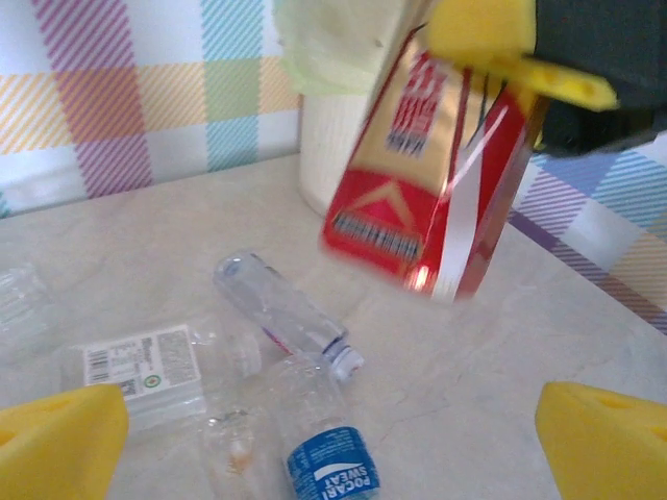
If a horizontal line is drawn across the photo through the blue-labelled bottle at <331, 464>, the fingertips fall above it.
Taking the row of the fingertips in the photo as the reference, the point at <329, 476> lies below it.
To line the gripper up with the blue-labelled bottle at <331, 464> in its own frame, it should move 0.3 centimeters to the right and 19.2 centimeters down.
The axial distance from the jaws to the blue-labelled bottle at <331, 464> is 12.7 centimeters.
